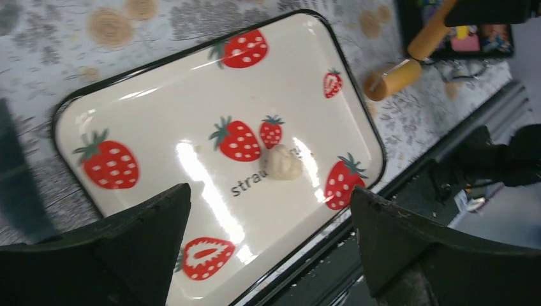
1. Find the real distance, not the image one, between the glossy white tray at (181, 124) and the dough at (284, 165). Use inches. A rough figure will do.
5 in
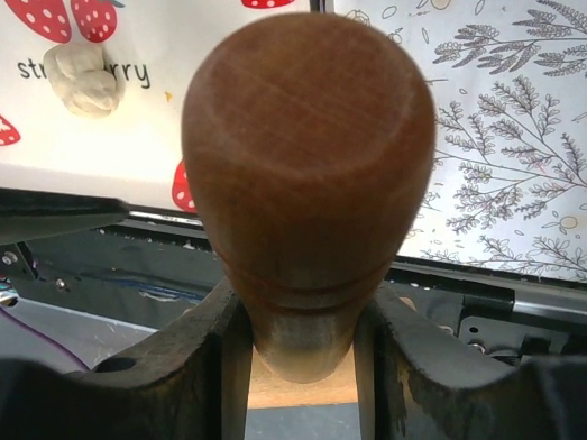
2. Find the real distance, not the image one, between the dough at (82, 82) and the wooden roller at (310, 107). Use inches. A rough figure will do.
11 in
